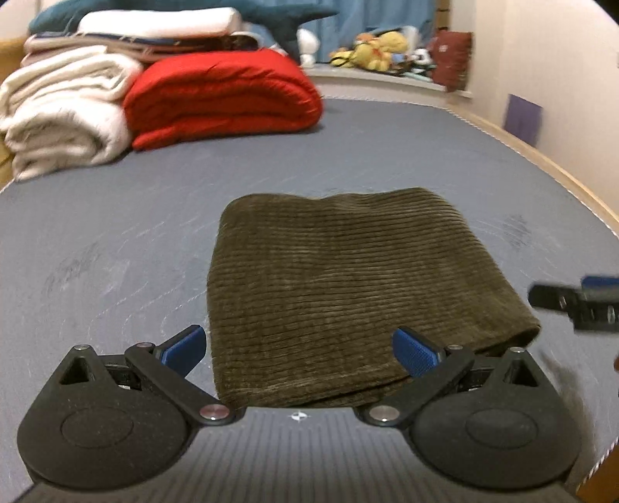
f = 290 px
Estimate the distance between the camera and the spot at (479, 275). 0.256 m
Is the spot at (409, 236) more in the foreground than the spot at (324, 154)? True or false? true
what is distance between the spot at (479, 275) and the spot at (453, 60) 1.381 m
depth from camera for the spot at (453, 60) 1.029 m
What distance separates the spot at (368, 322) from the camera? 0.225 m
Please identify which of the spot at (58, 242) and the spot at (164, 156) is nearest the camera. the spot at (58, 242)
